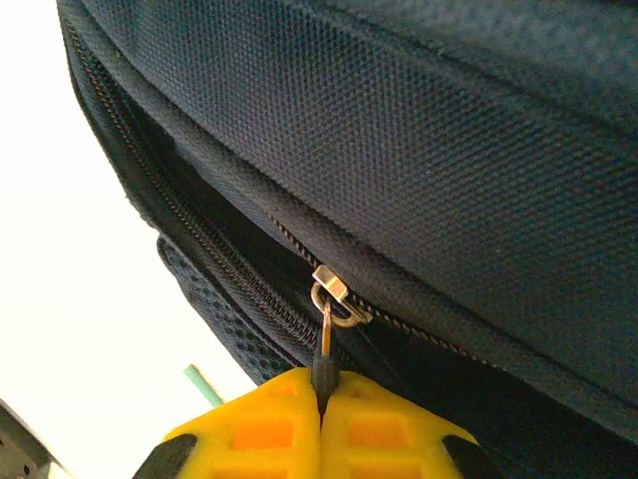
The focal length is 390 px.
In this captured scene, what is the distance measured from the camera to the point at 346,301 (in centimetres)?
8.0

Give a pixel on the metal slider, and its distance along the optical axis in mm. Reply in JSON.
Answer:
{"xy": [334, 290], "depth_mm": 79}

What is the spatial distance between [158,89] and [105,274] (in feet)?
0.538

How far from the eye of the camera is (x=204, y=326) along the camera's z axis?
18.7cm

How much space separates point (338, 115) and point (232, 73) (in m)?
0.020

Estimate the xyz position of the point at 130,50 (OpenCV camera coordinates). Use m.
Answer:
(-0.037, -0.037, 0.076)

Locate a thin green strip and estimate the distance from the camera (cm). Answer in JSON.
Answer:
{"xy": [204, 386], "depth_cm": 19.9}

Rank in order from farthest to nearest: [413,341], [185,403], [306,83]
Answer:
[185,403] > [413,341] > [306,83]

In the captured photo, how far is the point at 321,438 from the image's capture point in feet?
0.209

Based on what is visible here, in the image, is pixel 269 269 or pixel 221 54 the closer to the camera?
pixel 221 54

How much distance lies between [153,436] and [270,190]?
22.4cm

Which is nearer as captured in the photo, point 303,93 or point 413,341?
point 303,93

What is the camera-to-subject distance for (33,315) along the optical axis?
0.828 feet

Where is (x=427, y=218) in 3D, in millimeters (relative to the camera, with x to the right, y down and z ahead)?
(17, -3, 61)

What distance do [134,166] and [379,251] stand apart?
0.225 feet

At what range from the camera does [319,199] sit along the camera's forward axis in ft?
0.225

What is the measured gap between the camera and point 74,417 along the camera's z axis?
26.8 cm

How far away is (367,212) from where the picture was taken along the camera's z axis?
66 mm

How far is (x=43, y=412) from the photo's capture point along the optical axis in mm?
284
